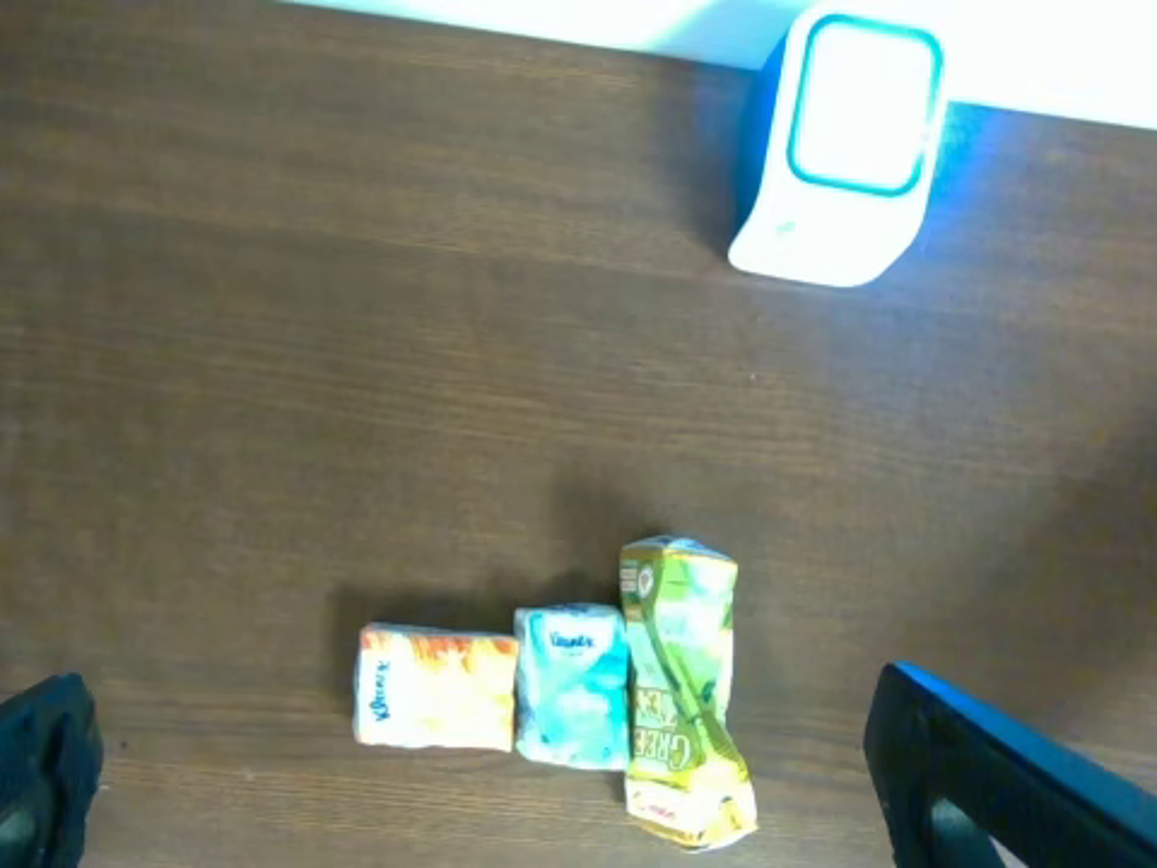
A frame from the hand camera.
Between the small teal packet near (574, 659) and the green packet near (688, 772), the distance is 7.0 centimeters.
